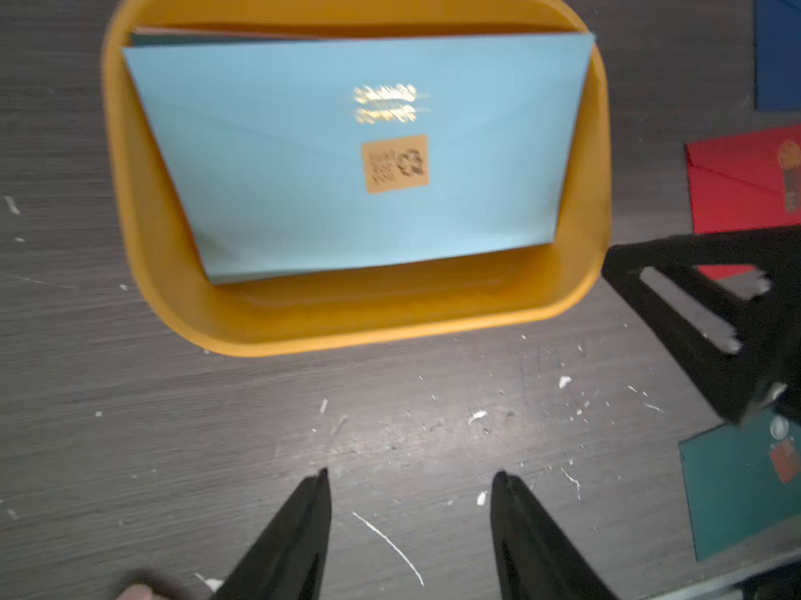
<question>With the photo rotated by two full turns, is the light blue envelope at (251,109) to the left or right of the dark green paper envelope at (740,499)?</question>
<answer>left</answer>
<question>If this photo were flipped vertically, top to bottom, would the dark green paper envelope at (740,499) be on the right or left side of the light blue envelope at (251,109)?</question>
<answer>right</answer>
